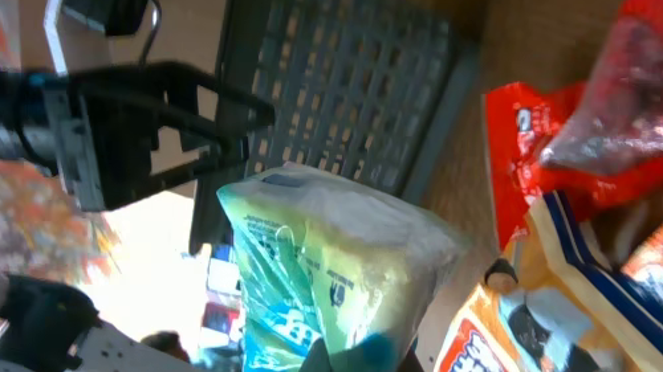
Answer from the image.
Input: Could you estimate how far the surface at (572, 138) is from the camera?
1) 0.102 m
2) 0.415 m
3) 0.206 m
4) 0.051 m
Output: 3
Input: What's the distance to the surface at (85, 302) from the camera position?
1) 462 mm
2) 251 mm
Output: 1
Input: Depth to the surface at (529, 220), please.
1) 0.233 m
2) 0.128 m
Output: 1
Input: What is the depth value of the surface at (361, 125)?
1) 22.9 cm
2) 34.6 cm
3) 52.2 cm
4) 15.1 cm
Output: 3
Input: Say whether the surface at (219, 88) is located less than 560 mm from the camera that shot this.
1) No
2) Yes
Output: 2
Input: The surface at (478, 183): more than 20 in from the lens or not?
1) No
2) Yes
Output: 1
